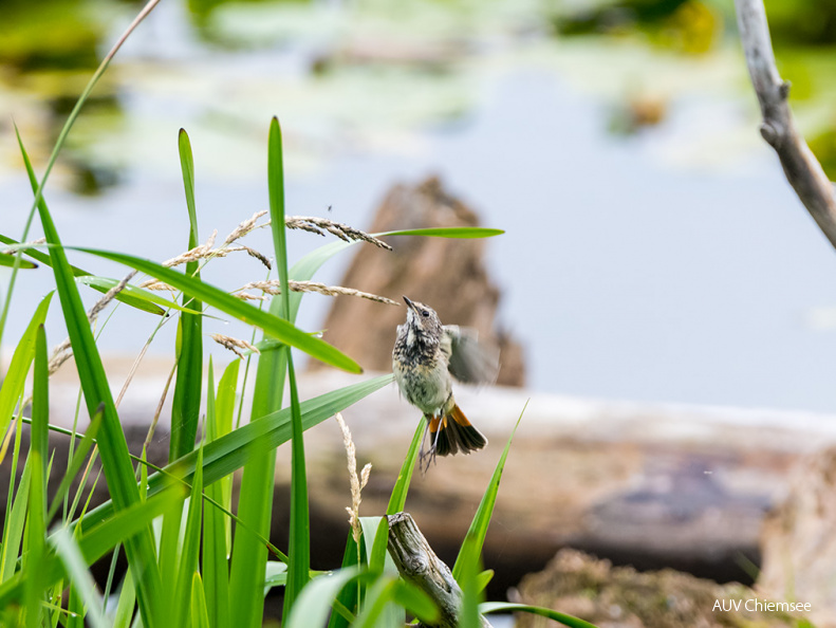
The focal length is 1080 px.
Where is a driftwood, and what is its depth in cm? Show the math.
Position in the image: (425, 569)
Edges: (390, 517), (483, 627)
Span in pixels = √((483 − 390)² + (627 − 517)²) = 144 px
Real span ≈ 12.0 cm
Distance = focal length × real span / span in pixels = 1080 × 12.0 / 144 = 90.0 cm
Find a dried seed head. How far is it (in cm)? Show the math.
Position in the image: (353, 479)
Edges: (341, 414), (359, 540)
Span in pixels = √((359 − 341)² + (540 − 414)²) = 127 px
Real span ≈ 10.0 cm
Distance = focal length × real span / span in pixels = 1080 × 10.0 / 127 = 85.0 cm
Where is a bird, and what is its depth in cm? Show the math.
Position in the image: (437, 374)
Edges: (428, 307), (453, 453)
Span in pixels = √((453 − 428)² + (453 − 307)²) = 148 px
Real span ≈ 14.2 cm
Distance = focal length × real span / span in pixels = 1080 × 14.2 / 148 = 103.6 cm
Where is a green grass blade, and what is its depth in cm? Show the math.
Position in the image: (297, 422)
Edges: (276, 117), (289, 612)
Span in pixels = √((289 − 276)² + (612 − 117)²) = 495 px
Real span ≈ 39.1 cm
Distance = focal length × real span / span in pixels = 1080 × 39.1 / 495 = 85.3 cm
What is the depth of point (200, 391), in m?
0.952
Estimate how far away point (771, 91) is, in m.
1.143
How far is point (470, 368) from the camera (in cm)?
101.3
